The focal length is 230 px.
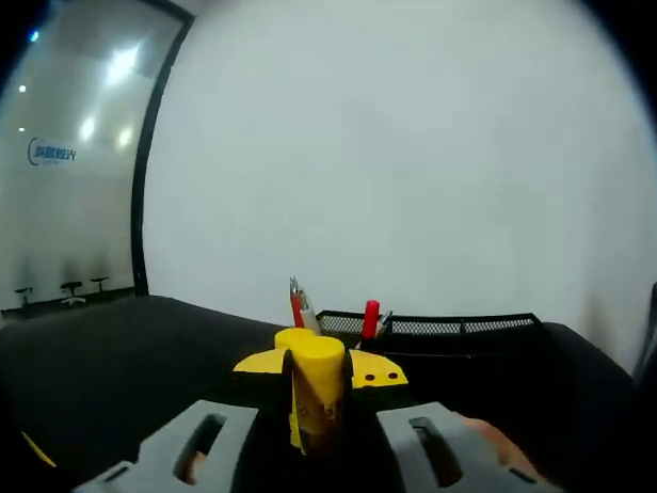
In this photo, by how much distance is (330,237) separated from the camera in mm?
413

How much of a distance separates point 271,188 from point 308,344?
39.2 cm

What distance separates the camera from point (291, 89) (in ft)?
1.382

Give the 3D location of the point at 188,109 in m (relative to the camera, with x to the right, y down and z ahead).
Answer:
(-0.468, -0.464, 0.550)

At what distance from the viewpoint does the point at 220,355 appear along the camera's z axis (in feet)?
0.976

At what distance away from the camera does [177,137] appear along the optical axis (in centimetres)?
56.6

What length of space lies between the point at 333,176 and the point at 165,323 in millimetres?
486

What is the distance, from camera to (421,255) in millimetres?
361

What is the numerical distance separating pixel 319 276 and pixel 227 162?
35.2cm

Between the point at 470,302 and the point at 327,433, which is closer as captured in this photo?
the point at 327,433

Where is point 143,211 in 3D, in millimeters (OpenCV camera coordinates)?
(-711, -135, 652)

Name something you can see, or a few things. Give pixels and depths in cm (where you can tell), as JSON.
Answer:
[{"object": "yellow glue stick", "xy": [319, 402], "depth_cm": 10.1}, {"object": "black mesh holder", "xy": [452, 327]}]

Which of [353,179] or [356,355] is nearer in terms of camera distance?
[356,355]

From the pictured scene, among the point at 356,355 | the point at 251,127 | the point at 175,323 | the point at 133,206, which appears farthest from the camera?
the point at 133,206

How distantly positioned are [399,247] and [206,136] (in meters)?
0.574

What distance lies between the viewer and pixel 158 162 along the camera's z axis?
2.004 ft

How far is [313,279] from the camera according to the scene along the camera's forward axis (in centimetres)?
42.9

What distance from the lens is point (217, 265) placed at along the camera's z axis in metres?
0.512
